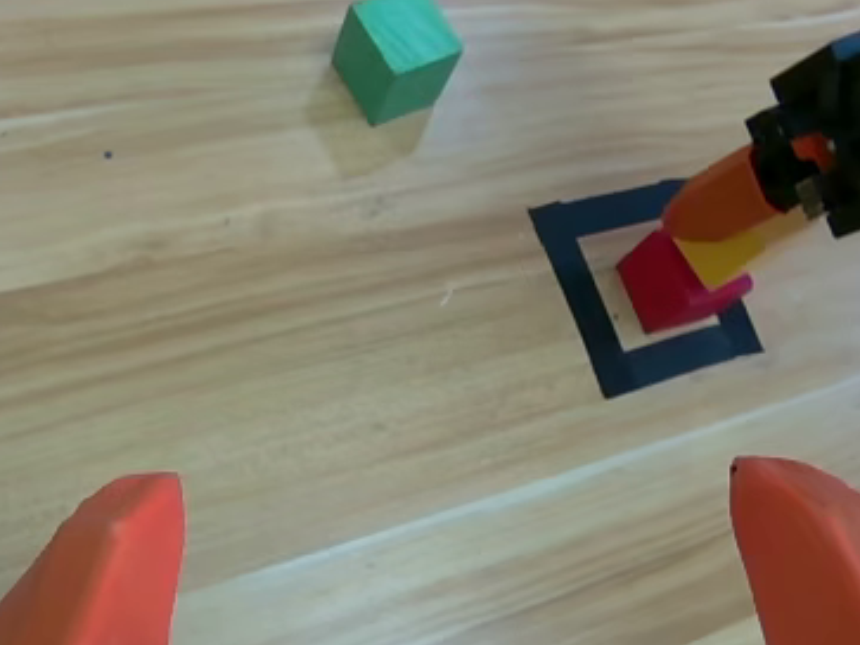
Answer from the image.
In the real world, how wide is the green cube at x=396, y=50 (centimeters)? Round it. Approx. 5 cm.
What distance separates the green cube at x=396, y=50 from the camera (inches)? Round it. Approx. 16 in.
